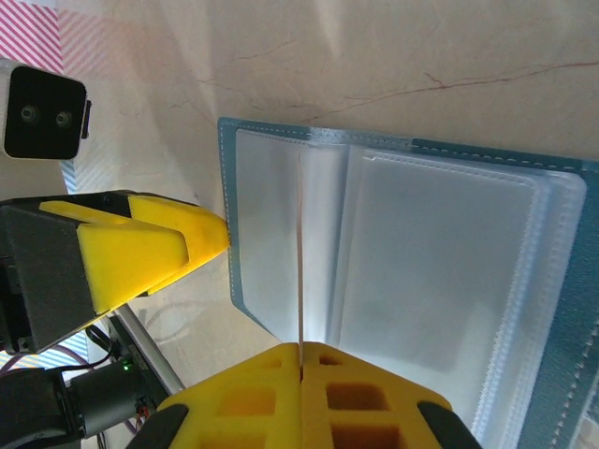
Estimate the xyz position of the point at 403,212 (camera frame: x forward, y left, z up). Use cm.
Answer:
(11.3, -3.3, 0.4)

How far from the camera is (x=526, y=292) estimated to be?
9.1cm

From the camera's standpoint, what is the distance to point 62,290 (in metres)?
0.139

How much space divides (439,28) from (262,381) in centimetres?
10.6

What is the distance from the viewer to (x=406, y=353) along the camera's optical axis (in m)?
0.121

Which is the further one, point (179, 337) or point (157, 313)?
point (157, 313)

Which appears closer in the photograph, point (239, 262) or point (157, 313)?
point (239, 262)

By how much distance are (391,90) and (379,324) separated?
0.260 ft

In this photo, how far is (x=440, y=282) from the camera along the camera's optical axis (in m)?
0.108

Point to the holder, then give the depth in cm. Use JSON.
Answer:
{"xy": [449, 262], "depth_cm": 10.5}

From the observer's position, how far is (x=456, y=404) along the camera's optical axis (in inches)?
4.35

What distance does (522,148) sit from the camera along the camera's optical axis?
9.5 centimetres

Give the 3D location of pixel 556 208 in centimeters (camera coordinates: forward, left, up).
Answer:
(8.3, -6.0, 0.4)

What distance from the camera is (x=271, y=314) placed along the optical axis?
0.190 meters

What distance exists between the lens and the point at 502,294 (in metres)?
0.096

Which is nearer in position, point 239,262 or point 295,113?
point 295,113

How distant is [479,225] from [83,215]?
0.144 metres

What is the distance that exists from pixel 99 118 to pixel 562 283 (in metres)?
0.421
